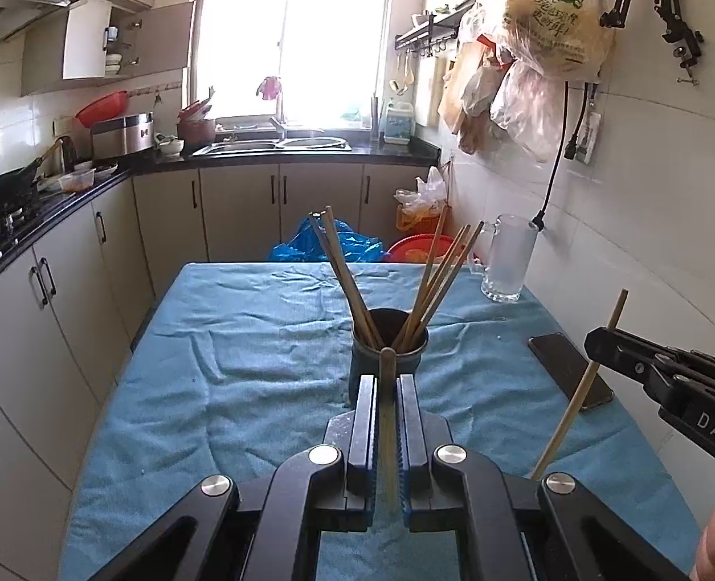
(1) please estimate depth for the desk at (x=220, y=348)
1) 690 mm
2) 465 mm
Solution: 2) 465 mm
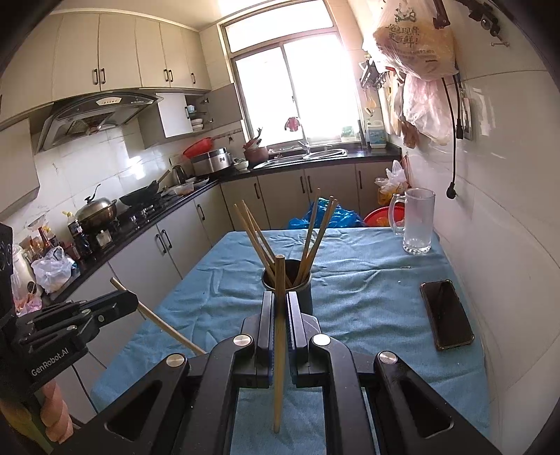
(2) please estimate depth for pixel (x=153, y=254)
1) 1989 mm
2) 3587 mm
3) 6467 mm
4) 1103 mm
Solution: 4) 1103 mm
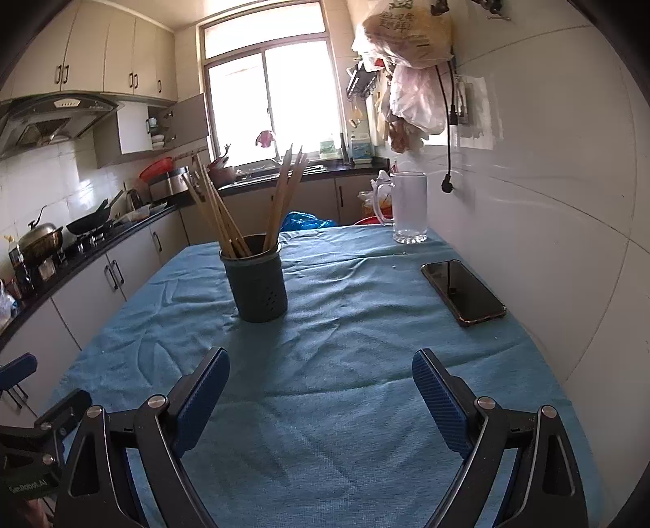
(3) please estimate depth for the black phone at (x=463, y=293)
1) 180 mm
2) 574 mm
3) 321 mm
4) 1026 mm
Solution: 3) 321 mm
